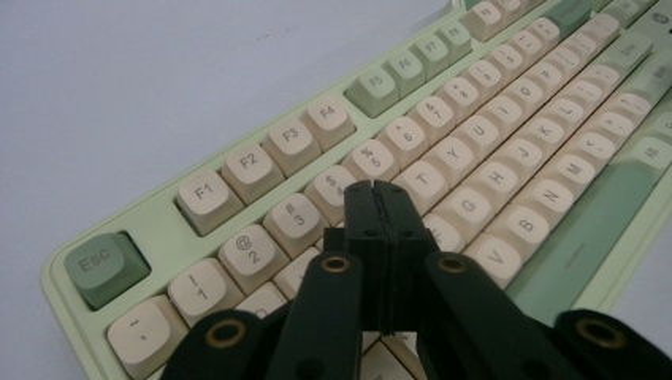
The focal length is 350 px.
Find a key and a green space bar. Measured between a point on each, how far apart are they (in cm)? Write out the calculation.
Key: at (208, 201), depth ≈ 11.8 cm
Green space bar: at (544, 288), depth ≈ 11.5 cm
Offset across the image ≈ 11.7 cm
Depth offset = 11.8 - 11.5 = 0.3 cm
Total distance = √(offset across the image² + depth offset²) = √(11.7² + 0.3²) = 11.7 cm
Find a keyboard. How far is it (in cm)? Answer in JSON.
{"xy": [504, 114], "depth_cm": 15.4}
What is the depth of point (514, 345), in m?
0.05
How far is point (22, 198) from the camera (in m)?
0.16
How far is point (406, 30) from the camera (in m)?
0.24
